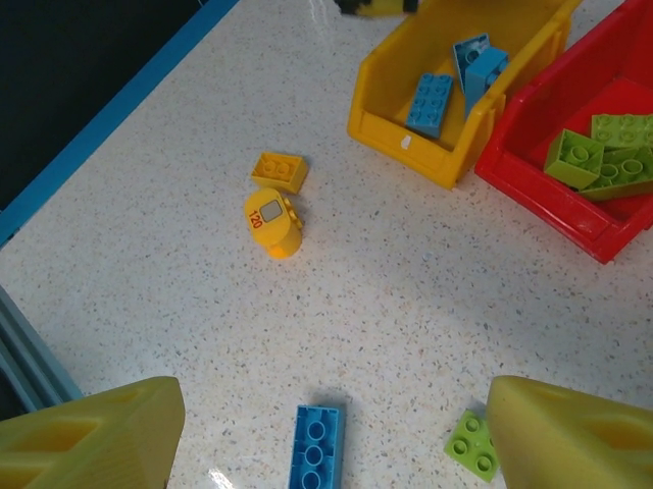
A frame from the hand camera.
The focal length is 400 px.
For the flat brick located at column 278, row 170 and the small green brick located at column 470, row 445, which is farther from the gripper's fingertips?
the flat brick

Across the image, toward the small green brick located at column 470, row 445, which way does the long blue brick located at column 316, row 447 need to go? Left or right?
right

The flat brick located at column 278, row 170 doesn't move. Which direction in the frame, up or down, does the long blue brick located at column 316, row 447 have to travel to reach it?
up

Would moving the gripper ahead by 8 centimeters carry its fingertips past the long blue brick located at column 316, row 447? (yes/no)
no

